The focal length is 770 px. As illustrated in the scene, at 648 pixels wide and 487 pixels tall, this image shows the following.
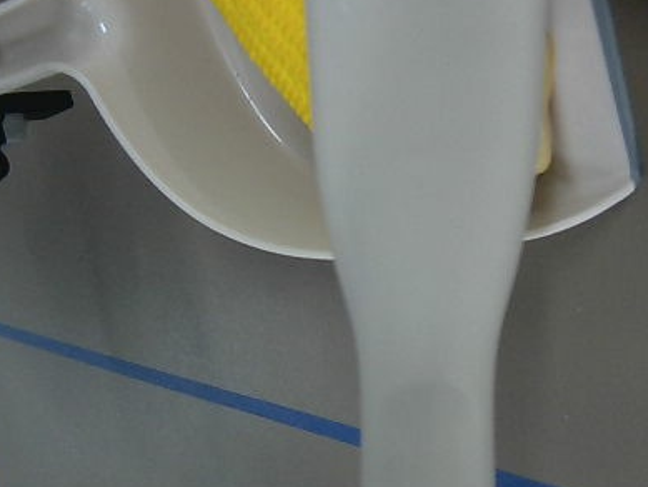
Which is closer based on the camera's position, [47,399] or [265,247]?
[265,247]

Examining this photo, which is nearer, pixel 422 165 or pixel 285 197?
pixel 422 165

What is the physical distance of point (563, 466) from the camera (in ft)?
0.979

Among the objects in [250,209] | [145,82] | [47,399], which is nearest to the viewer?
[250,209]

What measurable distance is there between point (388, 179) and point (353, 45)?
0.021 m

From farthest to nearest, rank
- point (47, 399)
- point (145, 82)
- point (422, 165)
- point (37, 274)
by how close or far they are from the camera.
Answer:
1. point (47, 399)
2. point (37, 274)
3. point (145, 82)
4. point (422, 165)

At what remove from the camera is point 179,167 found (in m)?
0.293

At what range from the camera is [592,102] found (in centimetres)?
24.0

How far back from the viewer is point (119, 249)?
0.424 meters

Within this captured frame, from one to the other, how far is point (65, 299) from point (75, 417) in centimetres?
8.6

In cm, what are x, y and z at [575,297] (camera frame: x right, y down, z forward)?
(9.1, 2.0, 27.5)

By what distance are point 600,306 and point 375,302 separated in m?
0.174

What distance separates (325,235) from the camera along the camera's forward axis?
0.267 m

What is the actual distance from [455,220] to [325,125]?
2.7 cm

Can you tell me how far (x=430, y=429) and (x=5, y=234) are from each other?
425 mm

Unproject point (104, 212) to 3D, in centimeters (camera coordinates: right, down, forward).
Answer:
(-11.8, -1.7, 42.1)

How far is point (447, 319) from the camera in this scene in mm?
119

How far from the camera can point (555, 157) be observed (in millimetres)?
253

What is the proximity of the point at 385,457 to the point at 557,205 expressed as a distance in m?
0.154

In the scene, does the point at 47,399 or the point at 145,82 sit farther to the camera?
the point at 47,399

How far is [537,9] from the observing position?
0.121 metres

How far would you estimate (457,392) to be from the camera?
120mm

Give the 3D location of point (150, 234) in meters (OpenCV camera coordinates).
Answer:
(-0.090, -0.005, 0.404)
